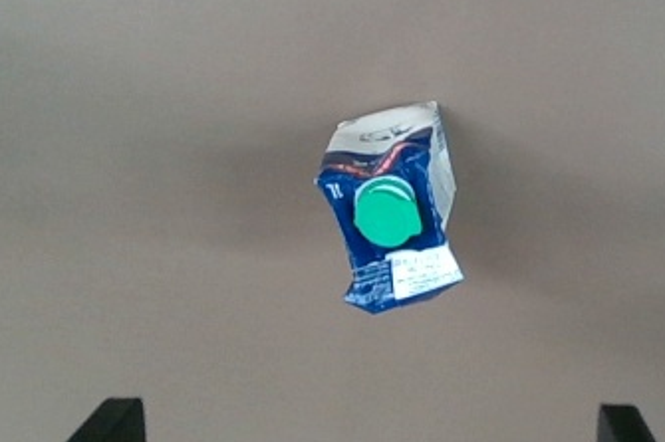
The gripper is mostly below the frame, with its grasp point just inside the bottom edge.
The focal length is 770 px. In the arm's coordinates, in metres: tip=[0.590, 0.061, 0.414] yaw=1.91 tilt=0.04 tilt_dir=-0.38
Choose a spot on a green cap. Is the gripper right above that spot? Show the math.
Green cap: at (388, 215)
Going straight down, the gripper lands at: (416, 199)
Offset right in the picture ~ -0.013 m
Offset up in the picture ~ -0.007 m
Picture right, in the arm's axes = (cos(yaw), sin(yaw)) = (cos(1.91), sin(1.91)) = (-0.333, 0.943)
Picture up, in the arm's axes = (-sin(yaw), cos(yaw)) = (-0.943, -0.333)
Move = offset right * picture right + offset up * picture up = -0.013 * (-0.333, 0.943) + (-0.007) * (-0.943, -0.333) = (0.011, -0.010) m
Goal = tip + move = (0.590, 0.061) + (0.011, -0.010) = (0.601, 0.051) m
Length of the move = sqrt(0.011**2 + (-0.010)**2) = 0.015 m
Lined up (within 0.02 m)? 0.015 < 0.02, so yes
